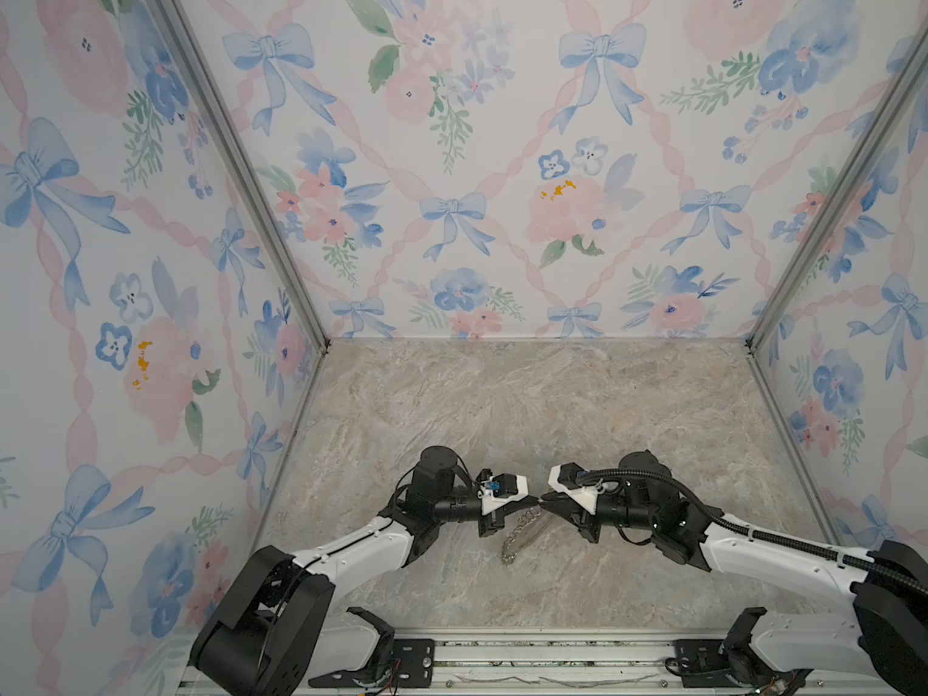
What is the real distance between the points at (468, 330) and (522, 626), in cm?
74.7
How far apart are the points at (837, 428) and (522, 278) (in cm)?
77.2
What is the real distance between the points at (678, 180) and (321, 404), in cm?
94.8
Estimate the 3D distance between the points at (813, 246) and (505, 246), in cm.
68.5
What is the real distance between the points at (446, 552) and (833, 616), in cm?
61.3
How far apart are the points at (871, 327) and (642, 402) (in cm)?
47.0
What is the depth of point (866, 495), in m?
0.879
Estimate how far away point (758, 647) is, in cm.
62.8
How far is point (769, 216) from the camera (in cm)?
99.3
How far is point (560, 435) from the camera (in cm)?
104.9
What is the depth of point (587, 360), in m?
1.198
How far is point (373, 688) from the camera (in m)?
0.727
